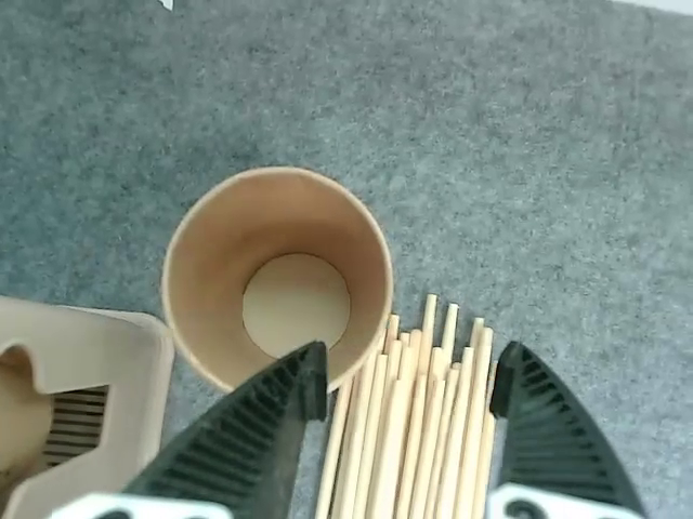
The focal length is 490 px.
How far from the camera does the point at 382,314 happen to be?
0.518 feet

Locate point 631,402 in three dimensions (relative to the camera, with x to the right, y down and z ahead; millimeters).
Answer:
(137, 71, 245)

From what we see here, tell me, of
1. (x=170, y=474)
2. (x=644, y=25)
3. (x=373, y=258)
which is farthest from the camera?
(x=644, y=25)

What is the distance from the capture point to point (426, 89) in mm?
266

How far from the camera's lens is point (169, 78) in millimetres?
256

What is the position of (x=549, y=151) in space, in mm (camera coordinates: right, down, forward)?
(103, -58, 264)

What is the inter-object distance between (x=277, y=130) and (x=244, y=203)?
0.10 m

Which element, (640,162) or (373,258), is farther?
(640,162)

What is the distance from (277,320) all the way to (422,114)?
5.25 inches

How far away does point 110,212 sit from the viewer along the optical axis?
241 mm

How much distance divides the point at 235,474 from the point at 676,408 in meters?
0.24

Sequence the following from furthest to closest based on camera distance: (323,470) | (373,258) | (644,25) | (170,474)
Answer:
(644,25) → (323,470) → (373,258) → (170,474)

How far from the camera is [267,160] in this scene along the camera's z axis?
0.826 feet

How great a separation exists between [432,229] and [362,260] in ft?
0.24

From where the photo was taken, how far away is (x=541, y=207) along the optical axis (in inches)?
10.16

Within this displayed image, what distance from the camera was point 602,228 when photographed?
258 mm

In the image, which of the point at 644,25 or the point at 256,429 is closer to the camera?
the point at 256,429

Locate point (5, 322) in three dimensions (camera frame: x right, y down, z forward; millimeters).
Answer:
(-88, 16, 122)

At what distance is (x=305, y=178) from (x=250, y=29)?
14.6 cm

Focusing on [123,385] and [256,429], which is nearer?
[256,429]

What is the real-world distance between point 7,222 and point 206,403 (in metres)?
0.13

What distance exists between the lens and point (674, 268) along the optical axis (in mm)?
258

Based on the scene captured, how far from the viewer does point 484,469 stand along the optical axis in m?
0.23
